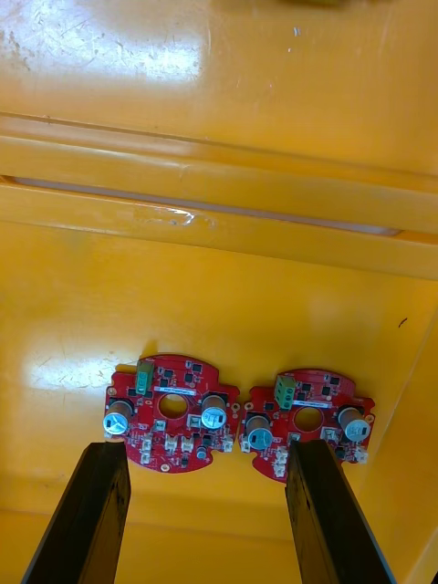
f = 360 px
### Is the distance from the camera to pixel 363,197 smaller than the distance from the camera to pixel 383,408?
yes

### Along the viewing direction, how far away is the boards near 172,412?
roughly 24.8cm

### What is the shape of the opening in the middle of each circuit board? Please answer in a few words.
Round.

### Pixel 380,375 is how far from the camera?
roughly 23.7cm

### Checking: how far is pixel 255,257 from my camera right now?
roughly 20.9cm

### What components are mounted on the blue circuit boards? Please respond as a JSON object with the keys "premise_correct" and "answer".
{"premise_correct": false, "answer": "The circuit boards are red, not blue; they carry cylindrical silver components, a green terminal block and small white connectors, among other parts."}

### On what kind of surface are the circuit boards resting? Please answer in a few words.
A glossy yellow-orange surface.

